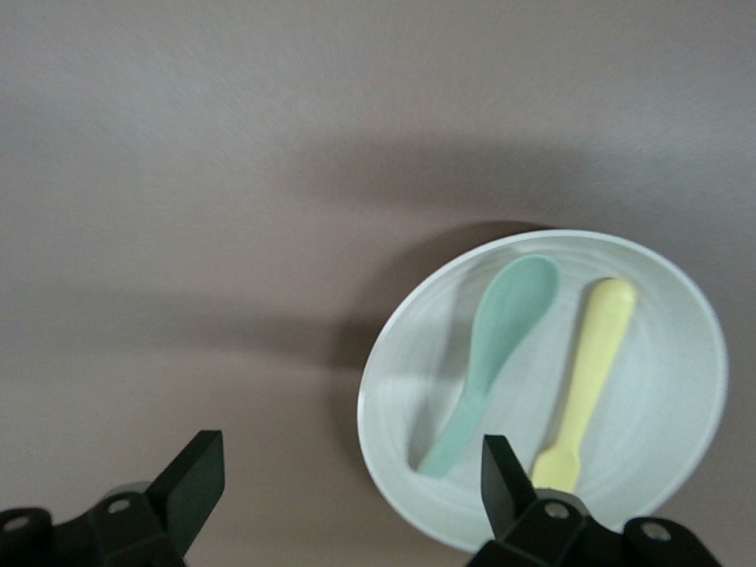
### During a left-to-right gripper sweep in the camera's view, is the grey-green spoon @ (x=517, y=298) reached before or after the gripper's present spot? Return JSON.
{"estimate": "after"}

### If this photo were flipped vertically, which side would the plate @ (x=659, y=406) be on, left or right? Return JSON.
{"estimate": "right"}

